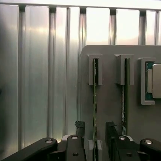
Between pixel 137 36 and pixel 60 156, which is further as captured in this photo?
pixel 137 36

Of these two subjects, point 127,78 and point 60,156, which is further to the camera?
point 127,78

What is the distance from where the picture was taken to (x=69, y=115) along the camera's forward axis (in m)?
0.20

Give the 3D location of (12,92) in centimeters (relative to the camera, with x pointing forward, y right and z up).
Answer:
(20.3, -8.9, -1.5)

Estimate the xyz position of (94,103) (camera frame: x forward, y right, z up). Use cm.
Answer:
(17.6, 1.7, -2.7)

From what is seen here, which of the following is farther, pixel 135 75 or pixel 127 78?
pixel 135 75

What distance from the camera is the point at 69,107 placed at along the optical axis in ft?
0.67

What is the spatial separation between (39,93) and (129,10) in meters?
0.16

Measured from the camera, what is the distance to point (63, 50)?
0.654 feet

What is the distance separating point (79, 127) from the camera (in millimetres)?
136

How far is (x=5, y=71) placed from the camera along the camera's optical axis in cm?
20.1

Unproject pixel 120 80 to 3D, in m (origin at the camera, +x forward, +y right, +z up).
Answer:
(0.169, 0.046, 0.000)

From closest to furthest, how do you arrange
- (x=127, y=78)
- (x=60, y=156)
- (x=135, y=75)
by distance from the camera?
1. (x=60, y=156)
2. (x=127, y=78)
3. (x=135, y=75)

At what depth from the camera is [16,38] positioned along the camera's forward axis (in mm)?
199

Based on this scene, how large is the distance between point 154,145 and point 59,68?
144 mm

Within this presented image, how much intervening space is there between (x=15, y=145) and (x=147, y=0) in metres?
0.27

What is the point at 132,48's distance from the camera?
0.618 ft

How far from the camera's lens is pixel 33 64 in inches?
7.92

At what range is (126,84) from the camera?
0.547ft

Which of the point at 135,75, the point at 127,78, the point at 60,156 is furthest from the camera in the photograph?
the point at 135,75

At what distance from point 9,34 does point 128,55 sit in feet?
0.50

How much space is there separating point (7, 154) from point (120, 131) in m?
0.15

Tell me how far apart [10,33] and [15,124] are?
12.2cm
